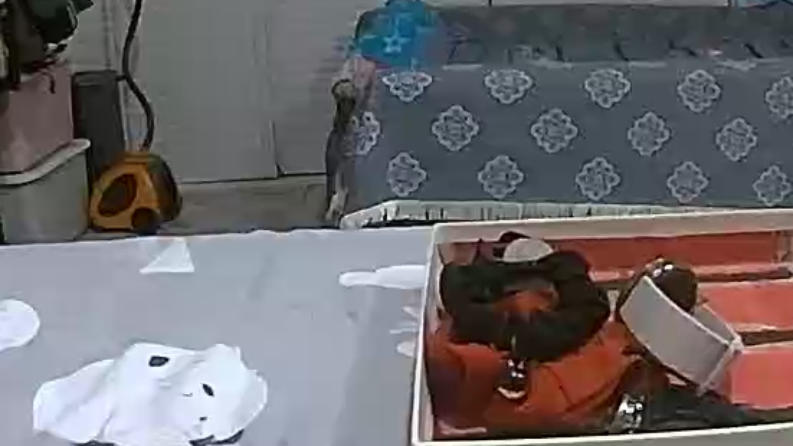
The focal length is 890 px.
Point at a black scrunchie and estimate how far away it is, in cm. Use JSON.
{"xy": [477, 292], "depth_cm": 35.3}
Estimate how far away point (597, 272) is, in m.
0.496
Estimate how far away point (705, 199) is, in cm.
162.4
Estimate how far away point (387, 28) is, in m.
2.850
